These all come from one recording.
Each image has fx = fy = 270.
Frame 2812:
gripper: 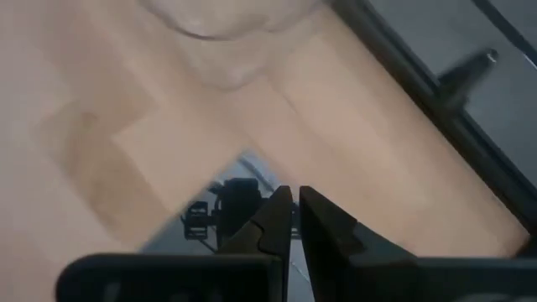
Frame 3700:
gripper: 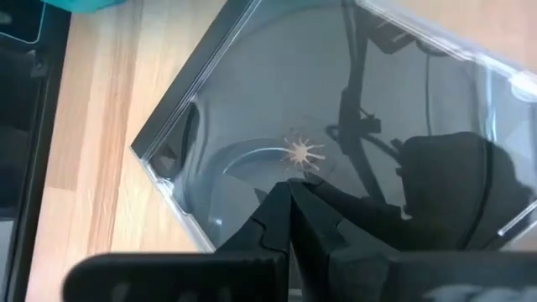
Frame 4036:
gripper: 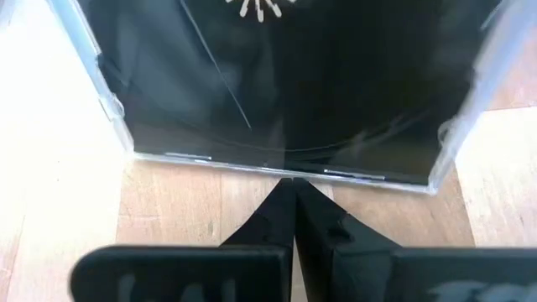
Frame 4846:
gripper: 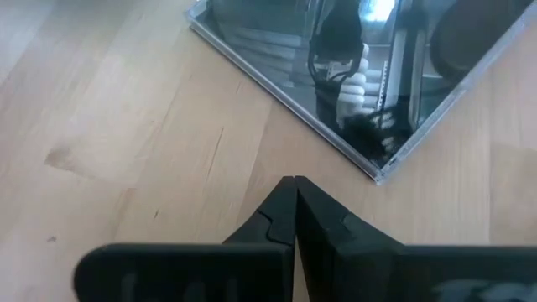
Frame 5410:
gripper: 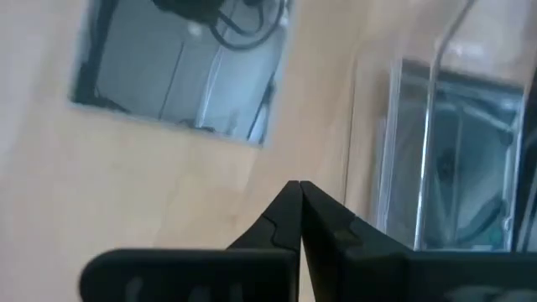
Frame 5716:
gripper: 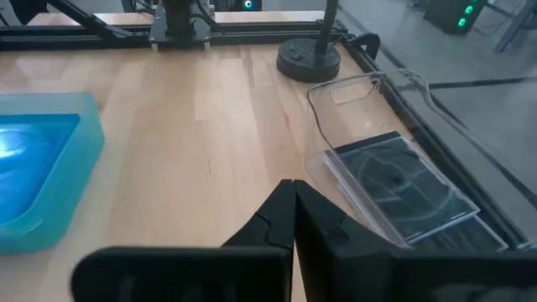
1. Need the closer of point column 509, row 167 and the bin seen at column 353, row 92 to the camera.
The nearer one is the bin seen at column 353, row 92.
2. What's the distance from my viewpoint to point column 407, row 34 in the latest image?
Roughly 2619mm.
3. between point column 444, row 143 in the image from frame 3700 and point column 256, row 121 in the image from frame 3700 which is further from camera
That would be point column 256, row 121 in the image from frame 3700.
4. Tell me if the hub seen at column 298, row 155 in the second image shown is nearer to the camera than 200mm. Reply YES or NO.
YES
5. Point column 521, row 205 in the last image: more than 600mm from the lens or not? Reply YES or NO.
YES
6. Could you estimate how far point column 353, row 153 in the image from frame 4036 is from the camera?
Looks like 104mm.
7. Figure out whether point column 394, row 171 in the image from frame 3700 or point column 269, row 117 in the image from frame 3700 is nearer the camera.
That would be point column 394, row 171 in the image from frame 3700.
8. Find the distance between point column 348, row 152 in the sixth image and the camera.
Depth: 377mm.
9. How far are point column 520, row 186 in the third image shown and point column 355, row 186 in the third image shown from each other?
57mm or so.
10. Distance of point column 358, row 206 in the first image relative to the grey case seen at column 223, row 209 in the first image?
Straight line: 120mm.
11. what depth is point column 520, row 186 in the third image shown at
Its depth is about 96mm.
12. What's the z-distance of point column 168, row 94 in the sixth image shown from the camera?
Around 455mm.
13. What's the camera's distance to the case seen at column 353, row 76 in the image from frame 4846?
Roughly 119mm.
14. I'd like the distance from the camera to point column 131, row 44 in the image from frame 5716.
It's about 550mm away.
